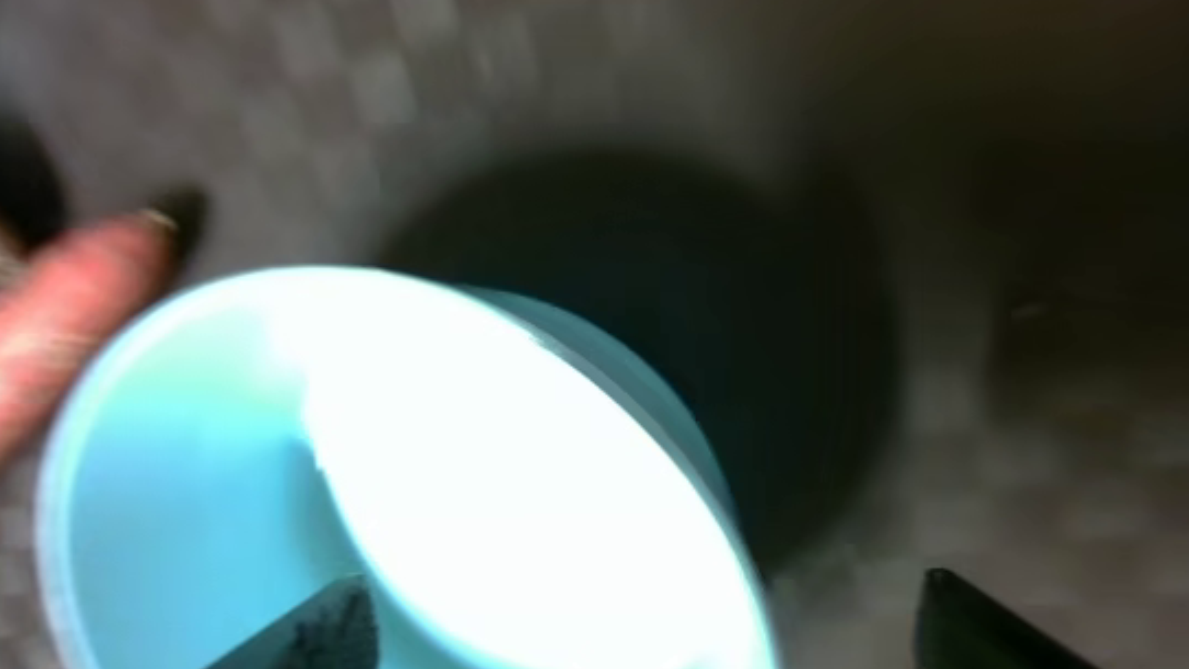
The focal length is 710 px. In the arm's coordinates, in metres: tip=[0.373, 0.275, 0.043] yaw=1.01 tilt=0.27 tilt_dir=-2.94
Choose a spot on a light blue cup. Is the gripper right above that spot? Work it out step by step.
Light blue cup: pixel (194, 540)
Spot straight below the gripper: (701, 491)
Error right in the picture ≈ -0.095 m
Error up in the picture ≈ -0.007 m
Picture right, in the arm's axes = (cos(yaw), sin(yaw)) = (cos(1.01), sin(1.01)) = (0.532, 0.847)
Picture up, in the arm's axes = (-sin(yaw), cos(yaw)) = (-0.847, 0.532)
Move = error right × picture right + error up × picture up = -0.095 × (0.532, 0.847) + (-0.007) × (-0.847, 0.532) = (-0.045, -0.084) m
Goal = tip + move = (0.373, 0.275) + (-0.045, -0.084) = (0.328, 0.191) m
Length of the move = √((-0.045)² + (-0.084)²) = 0.095 m
Lined up (within 0.02 m)? 0.095 ≥ 0.02, so no
